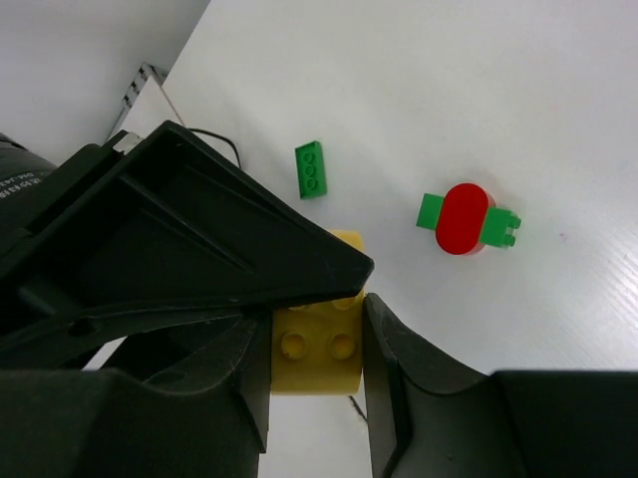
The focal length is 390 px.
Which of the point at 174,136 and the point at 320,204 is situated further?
the point at 320,204

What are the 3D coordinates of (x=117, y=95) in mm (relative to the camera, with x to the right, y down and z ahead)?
(-386, -274, 725)

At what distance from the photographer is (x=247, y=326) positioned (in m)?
0.107

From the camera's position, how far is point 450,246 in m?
0.341

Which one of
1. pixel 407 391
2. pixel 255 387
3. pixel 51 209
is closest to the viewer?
pixel 407 391

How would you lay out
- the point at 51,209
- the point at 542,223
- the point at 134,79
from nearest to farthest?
the point at 51,209
the point at 542,223
the point at 134,79

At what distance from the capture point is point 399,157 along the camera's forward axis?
40.5 cm

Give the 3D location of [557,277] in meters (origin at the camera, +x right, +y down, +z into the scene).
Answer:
(0.193, 0.029, 0.320)

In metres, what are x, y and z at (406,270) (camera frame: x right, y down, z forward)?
(0.083, 0.029, 0.396)

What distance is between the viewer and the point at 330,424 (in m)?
0.435

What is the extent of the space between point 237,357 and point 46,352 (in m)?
0.063

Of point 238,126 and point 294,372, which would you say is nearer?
point 294,372

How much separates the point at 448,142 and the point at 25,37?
63.6cm

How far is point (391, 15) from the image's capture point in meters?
0.417

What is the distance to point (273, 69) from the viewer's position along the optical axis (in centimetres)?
51.1

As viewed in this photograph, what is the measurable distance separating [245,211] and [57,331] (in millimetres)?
63

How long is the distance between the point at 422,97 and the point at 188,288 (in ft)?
1.145

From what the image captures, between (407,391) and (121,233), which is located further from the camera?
(121,233)

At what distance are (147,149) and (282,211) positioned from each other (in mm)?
47

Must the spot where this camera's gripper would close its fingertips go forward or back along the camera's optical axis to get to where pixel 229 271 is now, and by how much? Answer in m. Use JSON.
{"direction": "back", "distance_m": 0.029}

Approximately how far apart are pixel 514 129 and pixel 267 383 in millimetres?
327

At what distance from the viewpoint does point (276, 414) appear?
0.478 metres

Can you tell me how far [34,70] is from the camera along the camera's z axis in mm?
619

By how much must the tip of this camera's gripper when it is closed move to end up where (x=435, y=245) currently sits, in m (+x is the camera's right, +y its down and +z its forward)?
(0.110, -0.020, 0.231)

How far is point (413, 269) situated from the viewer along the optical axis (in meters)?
0.391

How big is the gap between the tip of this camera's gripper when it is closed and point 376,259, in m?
0.273

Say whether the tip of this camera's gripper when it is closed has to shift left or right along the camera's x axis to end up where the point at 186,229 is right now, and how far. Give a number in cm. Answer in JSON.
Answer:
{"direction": "left", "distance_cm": 4.1}
